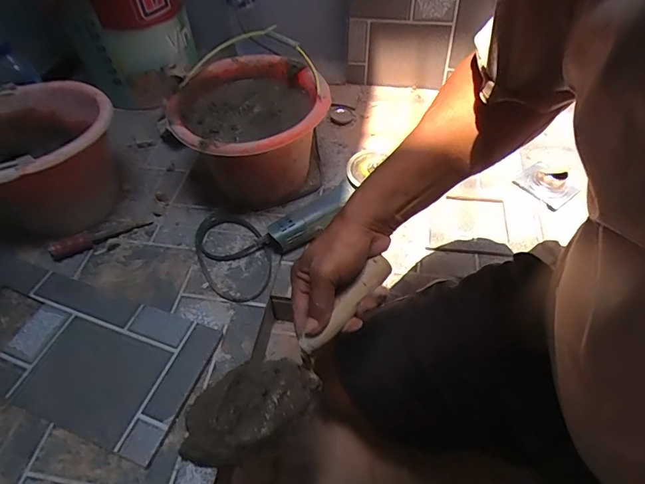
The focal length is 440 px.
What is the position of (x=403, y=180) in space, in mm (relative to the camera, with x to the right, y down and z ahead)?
(82, -62, 440)

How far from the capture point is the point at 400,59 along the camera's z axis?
111.2 cm

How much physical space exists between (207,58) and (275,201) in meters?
0.315

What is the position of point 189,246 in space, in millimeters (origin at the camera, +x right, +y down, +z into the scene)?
(-249, 9, 820)

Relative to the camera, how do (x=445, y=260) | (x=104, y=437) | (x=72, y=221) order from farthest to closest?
(x=72, y=221)
(x=445, y=260)
(x=104, y=437)

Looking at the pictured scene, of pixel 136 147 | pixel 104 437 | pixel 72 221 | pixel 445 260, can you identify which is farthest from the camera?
pixel 136 147

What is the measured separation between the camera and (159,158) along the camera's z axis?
0.985m

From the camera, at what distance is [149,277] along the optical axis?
30.89 inches

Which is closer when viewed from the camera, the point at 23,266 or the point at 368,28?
the point at 23,266

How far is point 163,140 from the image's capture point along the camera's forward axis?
1014 millimetres

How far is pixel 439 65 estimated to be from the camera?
1.106 m

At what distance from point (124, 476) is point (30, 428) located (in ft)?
0.548

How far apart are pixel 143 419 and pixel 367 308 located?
38.4 cm

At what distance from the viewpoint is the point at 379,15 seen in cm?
110.1

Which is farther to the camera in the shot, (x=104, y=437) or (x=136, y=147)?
(x=136, y=147)

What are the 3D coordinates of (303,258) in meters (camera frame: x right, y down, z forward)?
(-0.020, 0.017, 0.456)

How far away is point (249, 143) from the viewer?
70.1cm

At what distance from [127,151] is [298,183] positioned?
42.5cm

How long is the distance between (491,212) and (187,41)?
35.49 inches

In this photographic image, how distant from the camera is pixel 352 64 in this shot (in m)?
1.133

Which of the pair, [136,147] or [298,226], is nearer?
[298,226]

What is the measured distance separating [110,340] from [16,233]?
0.337m

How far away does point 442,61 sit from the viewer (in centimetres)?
109.9
